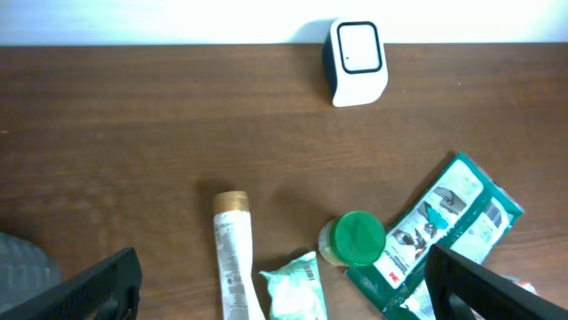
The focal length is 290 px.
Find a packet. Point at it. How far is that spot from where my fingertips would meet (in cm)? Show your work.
Where the fingertips would meet: pixel (282, 262), depth ≈ 9.5 cm
Packet: pixel (295, 284), depth ≈ 36.5 cm
Ahead = object depth − fingertip depth = 36.5 − 9.5 = 27.0 cm
Right of the fingertips ≈ 1.3 cm
Down from the fingertips ≈ 12.4 cm
Distance = √(ahead² + right² + down²) = √(27.0² + 1.3² + 12.4²) = 29.7 cm
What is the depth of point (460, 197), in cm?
46.3
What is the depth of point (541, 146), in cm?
55.6
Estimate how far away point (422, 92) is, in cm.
55.6
